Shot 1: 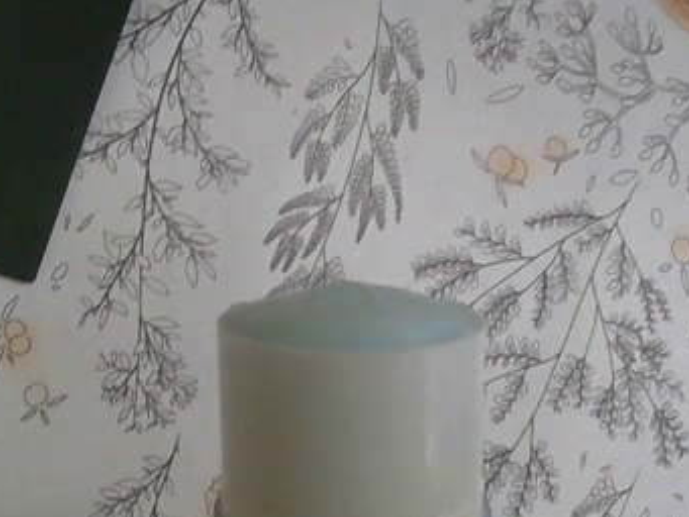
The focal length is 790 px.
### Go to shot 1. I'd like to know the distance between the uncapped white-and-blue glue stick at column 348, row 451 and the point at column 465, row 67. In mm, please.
200 millimetres

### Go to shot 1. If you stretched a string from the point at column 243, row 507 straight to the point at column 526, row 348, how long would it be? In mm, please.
180 millimetres

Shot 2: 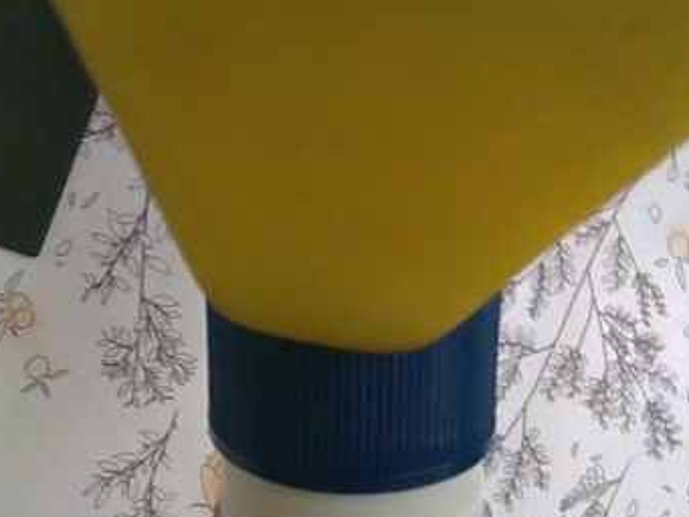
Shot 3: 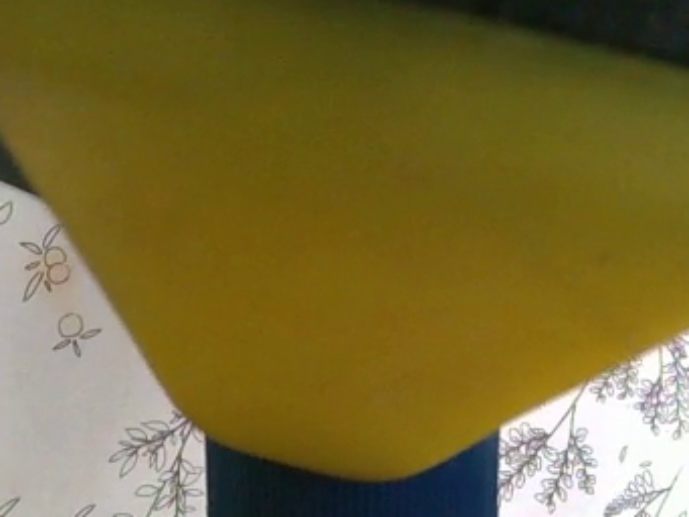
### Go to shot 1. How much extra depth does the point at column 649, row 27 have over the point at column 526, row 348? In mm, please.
35 millimetres

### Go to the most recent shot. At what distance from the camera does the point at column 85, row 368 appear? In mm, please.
185 millimetres

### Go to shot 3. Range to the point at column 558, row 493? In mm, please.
216 millimetres

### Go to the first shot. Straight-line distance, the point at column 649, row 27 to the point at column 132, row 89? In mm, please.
172 millimetres

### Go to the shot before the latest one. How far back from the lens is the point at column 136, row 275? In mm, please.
204 millimetres

